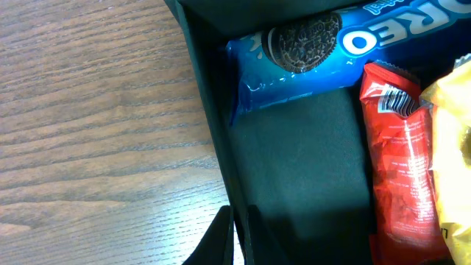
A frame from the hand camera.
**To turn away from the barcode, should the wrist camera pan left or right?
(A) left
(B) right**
A

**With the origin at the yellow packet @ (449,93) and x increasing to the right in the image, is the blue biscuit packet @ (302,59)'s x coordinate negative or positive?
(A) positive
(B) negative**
B

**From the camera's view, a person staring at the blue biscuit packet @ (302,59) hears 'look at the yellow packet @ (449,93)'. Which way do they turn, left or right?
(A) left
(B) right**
B

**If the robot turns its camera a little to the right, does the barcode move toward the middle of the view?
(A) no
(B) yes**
B

